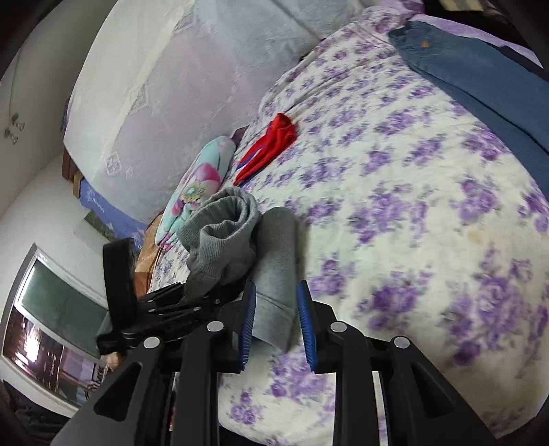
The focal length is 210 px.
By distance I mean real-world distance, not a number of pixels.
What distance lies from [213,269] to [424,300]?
200 millimetres

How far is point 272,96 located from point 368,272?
29.29 inches

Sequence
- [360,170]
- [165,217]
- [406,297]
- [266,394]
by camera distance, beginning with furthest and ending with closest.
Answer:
[165,217] > [360,170] > [266,394] > [406,297]

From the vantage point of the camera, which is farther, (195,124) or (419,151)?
(195,124)

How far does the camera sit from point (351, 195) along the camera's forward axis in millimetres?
242

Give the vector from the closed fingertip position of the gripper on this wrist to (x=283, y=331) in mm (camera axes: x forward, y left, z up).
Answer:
(51, -6, -53)

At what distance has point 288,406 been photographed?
0.449 ft

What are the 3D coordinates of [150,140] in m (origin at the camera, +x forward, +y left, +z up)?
(0.864, 0.640, 0.479)

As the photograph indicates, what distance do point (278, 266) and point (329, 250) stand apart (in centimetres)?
5.6

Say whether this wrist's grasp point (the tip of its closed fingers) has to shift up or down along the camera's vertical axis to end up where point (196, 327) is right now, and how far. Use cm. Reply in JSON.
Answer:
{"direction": "down", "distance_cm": 4.7}

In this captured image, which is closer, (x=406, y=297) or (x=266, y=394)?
(x=406, y=297)

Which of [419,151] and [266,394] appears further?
[419,151]

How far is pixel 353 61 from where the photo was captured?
44.9 cm

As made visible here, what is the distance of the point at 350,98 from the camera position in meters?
0.393

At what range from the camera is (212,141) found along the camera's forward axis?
86.0 centimetres

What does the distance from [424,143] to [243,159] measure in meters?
0.530

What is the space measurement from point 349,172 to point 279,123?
0.319 metres

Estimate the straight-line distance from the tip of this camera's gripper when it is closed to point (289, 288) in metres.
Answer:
0.079

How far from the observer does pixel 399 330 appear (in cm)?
11.8

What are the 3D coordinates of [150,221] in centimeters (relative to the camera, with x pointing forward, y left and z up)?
(127.3, 85.7, 8.4)

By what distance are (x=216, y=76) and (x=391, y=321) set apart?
0.937 m

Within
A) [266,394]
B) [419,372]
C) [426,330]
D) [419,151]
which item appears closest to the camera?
[419,372]

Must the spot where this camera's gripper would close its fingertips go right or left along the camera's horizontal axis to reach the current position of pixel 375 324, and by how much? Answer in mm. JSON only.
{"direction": "right", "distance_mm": 74}

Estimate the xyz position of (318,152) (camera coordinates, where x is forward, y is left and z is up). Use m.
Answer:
(0.364, -0.078, 0.150)

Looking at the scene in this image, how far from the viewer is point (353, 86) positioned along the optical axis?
0.419m

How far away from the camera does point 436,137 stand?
0.172 meters

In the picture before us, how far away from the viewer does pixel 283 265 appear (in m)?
0.223
